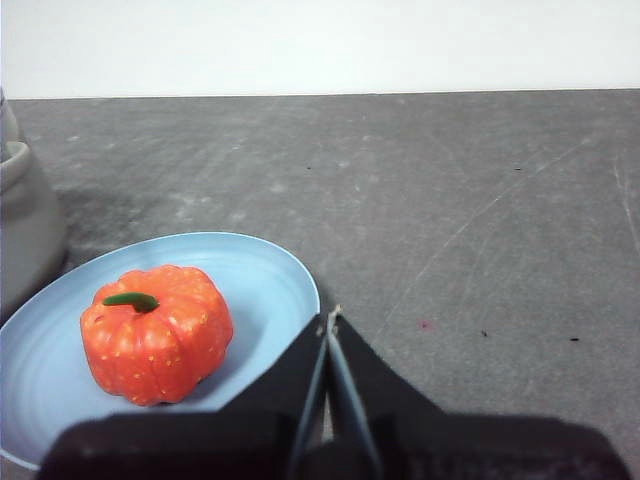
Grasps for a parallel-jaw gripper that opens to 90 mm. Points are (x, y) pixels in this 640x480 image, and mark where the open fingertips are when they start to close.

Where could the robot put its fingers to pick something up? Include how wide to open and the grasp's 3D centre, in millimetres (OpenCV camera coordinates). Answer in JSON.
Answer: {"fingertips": [[73, 359], [233, 295]], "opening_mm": 90, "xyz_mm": [-96, 50, 258]}

